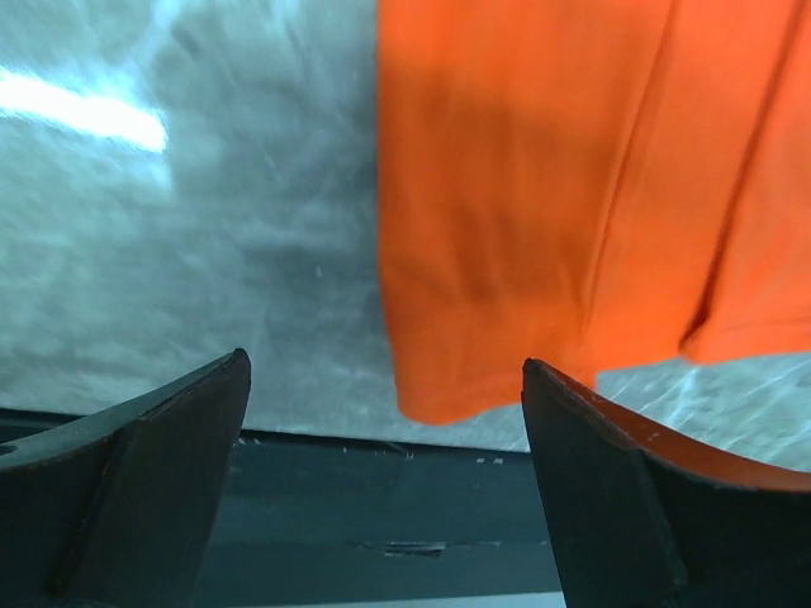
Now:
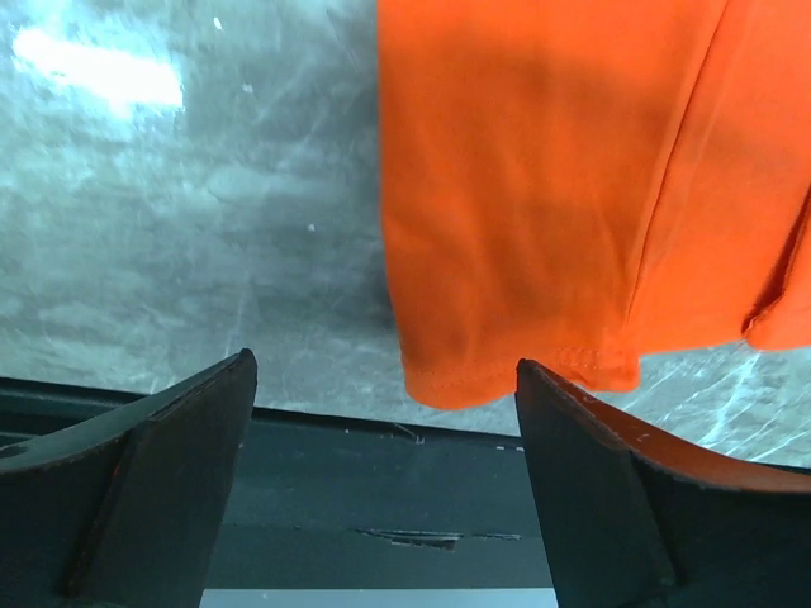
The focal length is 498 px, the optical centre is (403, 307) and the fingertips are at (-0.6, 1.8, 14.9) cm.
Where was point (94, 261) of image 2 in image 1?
[130, 304]
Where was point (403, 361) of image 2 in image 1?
[396, 382]
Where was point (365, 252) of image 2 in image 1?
[363, 292]
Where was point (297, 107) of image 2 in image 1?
[310, 175]
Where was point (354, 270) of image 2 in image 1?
[353, 307]
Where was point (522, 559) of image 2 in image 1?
[504, 565]
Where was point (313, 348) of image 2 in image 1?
[317, 376]
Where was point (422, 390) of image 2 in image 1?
[413, 407]
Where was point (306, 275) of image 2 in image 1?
[312, 312]
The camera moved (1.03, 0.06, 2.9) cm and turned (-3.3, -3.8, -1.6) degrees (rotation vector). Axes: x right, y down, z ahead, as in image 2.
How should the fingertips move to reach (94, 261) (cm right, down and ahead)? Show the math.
Same point in image 1: (130, 304)
Lens distortion: small
Corrected for the turn = (130, 304) rotated by (3.3, 3.8, 1.6) degrees = (171, 269)
Parallax in x = 171 - 94 = 77 px
Pixels from centre = 171 - 403 = -232 px
Depth = (focal length * move right - pixels from centre * move ahead) / parallax = (498 * 1.03 - (-232) * 2.9) / 77 = (512.94 - (-672.8)) / 77 = 1185.74 / 77 = 15.4 cm
Right of the camera ≈ -9.7 cm
Down from the camera ≈ -1.4 cm
From the fingertips = (right, down, depth) - fingertips = (-9.7, -1.4, 15.4) - (-0.6, 1.8, 14.9) = (-9.1, -3.2, 0.5) cm
Between the fingers? no
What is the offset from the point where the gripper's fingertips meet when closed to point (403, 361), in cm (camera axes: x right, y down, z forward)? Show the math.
Same point in image 1: (396, 382)
Lens distortion: small
Corrected for the turn = (396, 382) rotated by (3.3, 3.8, 1.6) degrees = (427, 353)
Parallax in x = 427 - 403 = 24 px
Pixels from centre = 427 - 403 = 24 px
Depth = (focal length * move right - pixels from centre * move ahead) / parallax = (498 * 1.03 - 24 * 2.9) / 24 = (512.94 - 69.6) / 24 = 443.34 / 24 = 18.5 cm
Right of the camera = (x - centre x) * depth / focal length = (403 - 403) * 18.5 / 498 = 0.0 cm
Down from the camera = (y - centre y) * depth / focal length = (361 - 307) * 18.5 / 498 = 2.0 cm
From the fingertips = (right, down, depth) - fingertips = (0.0, 2.0, 18.5) - (-0.6, 1.8, 14.9) = (0.6, 0.2, 3.6) cm
Between the fingers? no
